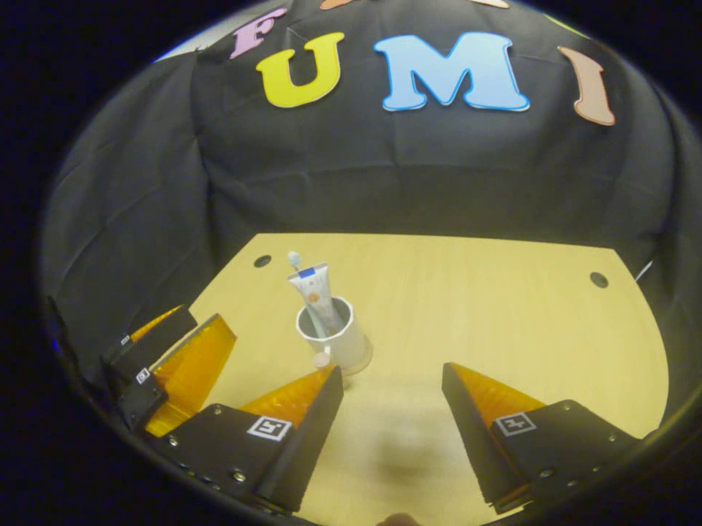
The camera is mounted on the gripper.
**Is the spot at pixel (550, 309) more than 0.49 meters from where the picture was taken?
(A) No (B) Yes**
A

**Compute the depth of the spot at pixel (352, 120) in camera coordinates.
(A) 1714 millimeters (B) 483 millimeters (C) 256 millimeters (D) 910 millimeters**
B

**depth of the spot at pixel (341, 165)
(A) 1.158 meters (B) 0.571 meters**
B

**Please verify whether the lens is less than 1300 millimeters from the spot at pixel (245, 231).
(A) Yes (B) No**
A

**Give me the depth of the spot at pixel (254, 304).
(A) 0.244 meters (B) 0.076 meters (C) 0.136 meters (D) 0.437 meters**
D

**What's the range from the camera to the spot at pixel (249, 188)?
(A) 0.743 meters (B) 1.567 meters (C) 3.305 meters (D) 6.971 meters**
A

